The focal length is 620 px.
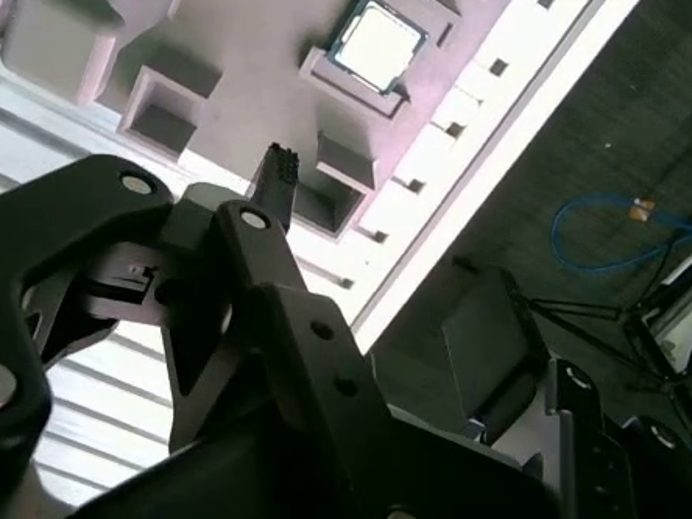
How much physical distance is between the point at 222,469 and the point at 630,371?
167.5cm

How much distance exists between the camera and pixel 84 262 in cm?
9.4

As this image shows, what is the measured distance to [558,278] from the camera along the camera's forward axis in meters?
1.442

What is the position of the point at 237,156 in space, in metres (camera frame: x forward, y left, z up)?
(0.352, 0.062, 0.058)

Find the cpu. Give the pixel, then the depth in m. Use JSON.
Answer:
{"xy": [379, 38], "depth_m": 0.304}

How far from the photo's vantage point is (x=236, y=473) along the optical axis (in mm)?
71

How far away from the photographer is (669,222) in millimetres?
1362

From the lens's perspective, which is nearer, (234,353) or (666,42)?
(234,353)

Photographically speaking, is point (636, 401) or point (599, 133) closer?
point (599, 133)

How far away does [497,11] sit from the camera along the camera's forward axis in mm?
310

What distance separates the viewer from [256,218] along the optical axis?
0.385 ft

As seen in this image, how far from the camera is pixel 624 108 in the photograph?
1228 millimetres

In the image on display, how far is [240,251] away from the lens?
0.103m

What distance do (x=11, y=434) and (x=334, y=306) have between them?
4.9cm

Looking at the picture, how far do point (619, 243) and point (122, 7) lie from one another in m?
1.369

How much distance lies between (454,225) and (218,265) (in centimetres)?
28.8

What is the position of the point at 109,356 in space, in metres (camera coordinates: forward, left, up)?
(0.436, 0.169, -0.069)

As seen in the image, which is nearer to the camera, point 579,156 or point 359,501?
point 359,501
